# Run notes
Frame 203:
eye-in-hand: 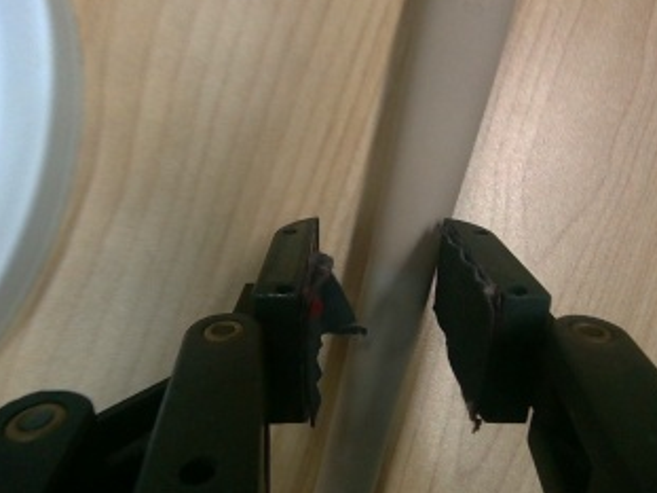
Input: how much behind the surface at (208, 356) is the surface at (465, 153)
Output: 51 millimeters
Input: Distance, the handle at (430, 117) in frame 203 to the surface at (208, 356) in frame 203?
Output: 80 millimeters
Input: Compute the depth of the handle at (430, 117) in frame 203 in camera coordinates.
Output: 113 millimeters
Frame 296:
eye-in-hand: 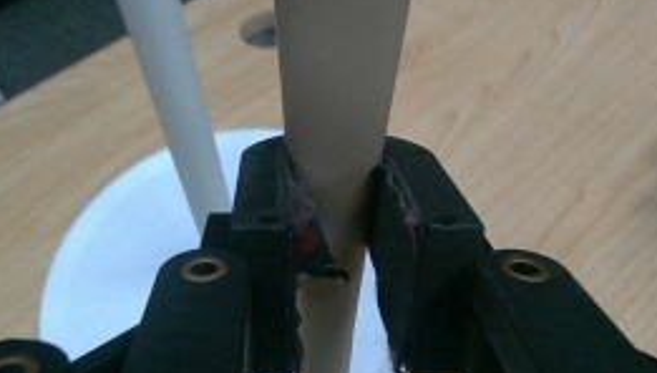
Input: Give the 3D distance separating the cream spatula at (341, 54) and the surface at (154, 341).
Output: 47 millimeters
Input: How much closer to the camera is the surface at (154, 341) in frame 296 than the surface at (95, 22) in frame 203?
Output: 64 millimeters
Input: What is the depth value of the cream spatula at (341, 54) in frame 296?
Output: 80 millimeters
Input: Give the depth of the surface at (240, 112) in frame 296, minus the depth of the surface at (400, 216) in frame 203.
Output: 271 millimeters
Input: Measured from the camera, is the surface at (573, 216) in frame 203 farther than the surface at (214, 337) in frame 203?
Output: yes
